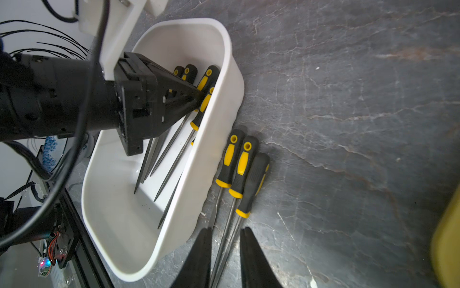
lateral correction for the white storage box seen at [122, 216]:
Left
depth to the white storage box:
8.6 in
